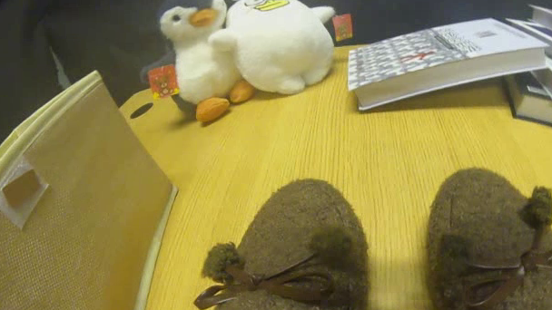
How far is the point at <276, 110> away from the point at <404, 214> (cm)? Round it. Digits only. 25
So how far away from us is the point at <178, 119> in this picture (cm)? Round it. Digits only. 50
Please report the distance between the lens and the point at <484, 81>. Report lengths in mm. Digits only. 327
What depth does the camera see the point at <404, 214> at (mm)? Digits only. 217
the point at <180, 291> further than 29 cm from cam Nope
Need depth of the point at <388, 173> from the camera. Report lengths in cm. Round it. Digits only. 26
